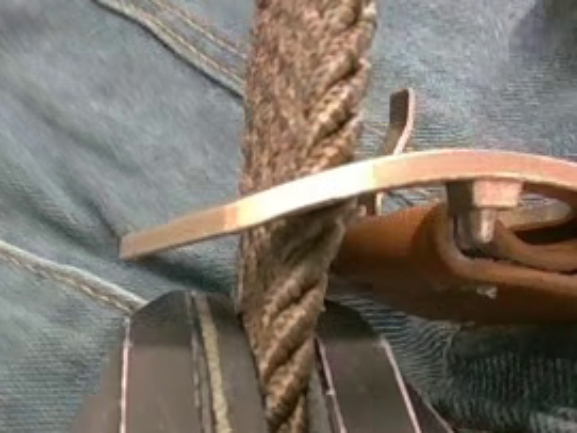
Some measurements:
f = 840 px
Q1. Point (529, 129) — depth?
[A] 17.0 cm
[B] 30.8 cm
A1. A

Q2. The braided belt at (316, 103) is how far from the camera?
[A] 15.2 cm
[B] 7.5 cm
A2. B

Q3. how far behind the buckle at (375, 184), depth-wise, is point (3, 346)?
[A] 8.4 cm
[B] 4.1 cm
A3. A

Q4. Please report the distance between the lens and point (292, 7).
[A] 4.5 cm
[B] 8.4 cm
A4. B

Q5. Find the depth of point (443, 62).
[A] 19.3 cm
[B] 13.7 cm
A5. A

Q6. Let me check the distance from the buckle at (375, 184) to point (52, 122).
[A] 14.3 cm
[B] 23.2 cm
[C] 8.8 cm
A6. A

